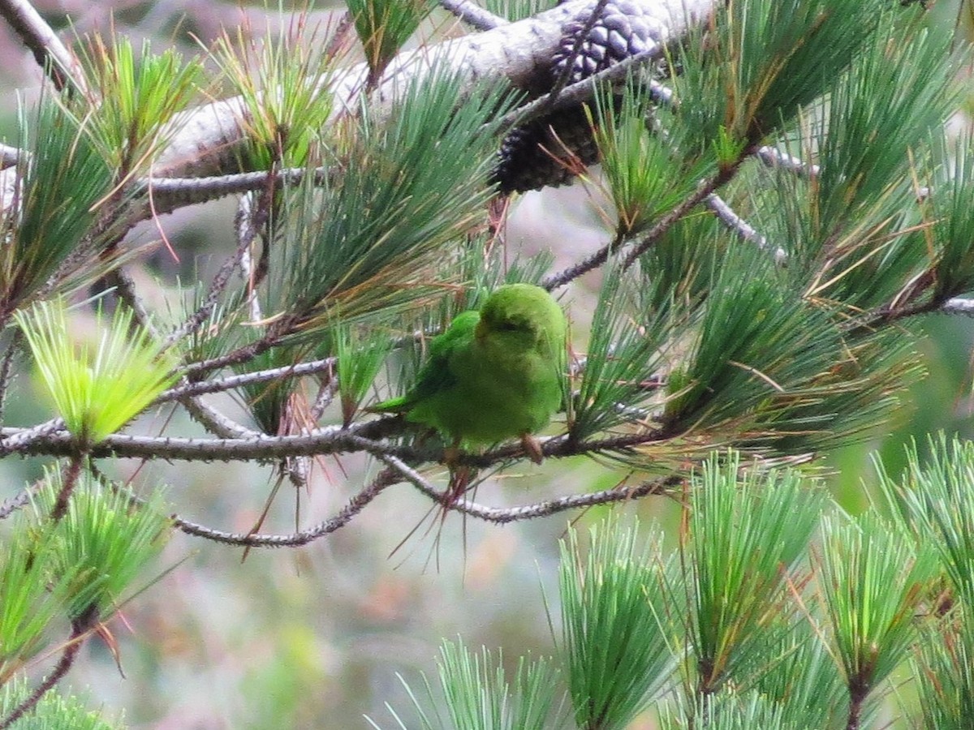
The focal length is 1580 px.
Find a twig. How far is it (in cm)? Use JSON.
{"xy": [537, 506], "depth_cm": 63.0}
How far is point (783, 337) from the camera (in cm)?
51.0
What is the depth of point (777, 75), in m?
0.54
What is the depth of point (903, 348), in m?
0.59
